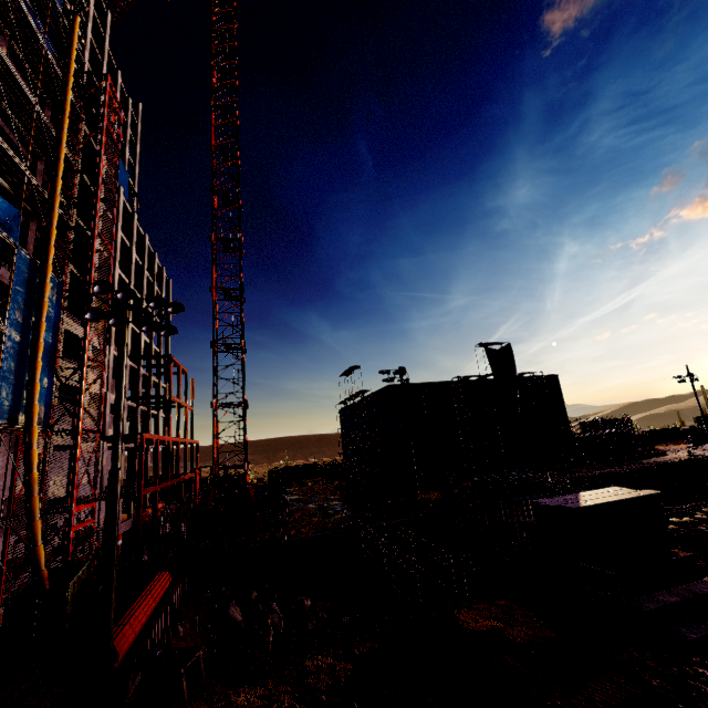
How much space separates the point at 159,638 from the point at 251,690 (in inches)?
322

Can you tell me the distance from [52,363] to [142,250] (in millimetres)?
27072

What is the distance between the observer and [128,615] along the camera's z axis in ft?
41.2

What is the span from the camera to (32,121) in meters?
17.7

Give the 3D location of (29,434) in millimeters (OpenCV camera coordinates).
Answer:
(-14267, 3524, 15555)

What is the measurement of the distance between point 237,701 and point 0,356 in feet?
52.1

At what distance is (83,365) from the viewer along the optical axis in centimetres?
1952

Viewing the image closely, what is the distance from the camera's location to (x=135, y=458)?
116 feet

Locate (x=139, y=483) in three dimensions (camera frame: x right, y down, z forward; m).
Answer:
(-15.17, 9.21, 25.09)

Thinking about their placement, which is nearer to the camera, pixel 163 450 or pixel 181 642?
pixel 181 642

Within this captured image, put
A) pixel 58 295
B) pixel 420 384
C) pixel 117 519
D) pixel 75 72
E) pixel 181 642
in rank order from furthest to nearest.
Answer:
pixel 420 384, pixel 75 72, pixel 58 295, pixel 181 642, pixel 117 519

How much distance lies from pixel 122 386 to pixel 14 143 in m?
18.7

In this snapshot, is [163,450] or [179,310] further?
[163,450]

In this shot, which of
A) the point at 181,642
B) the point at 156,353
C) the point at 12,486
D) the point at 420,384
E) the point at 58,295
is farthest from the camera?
the point at 156,353

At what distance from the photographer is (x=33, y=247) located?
19.9 metres

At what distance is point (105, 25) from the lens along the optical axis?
42.6m

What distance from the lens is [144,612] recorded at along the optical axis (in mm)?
13266

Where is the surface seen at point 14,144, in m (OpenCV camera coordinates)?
(-18.68, -11.55, 19.50)

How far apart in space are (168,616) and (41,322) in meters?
14.8

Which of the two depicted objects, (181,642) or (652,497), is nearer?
(652,497)

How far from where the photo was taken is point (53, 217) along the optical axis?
59.6 feet

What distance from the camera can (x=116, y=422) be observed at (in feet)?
36.2

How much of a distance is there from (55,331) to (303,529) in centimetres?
1941
